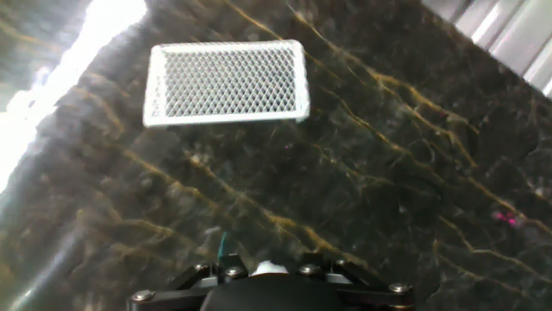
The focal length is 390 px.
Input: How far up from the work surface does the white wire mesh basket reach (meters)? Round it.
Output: 0.06 metres
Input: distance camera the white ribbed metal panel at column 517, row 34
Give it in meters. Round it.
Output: 0.34 metres
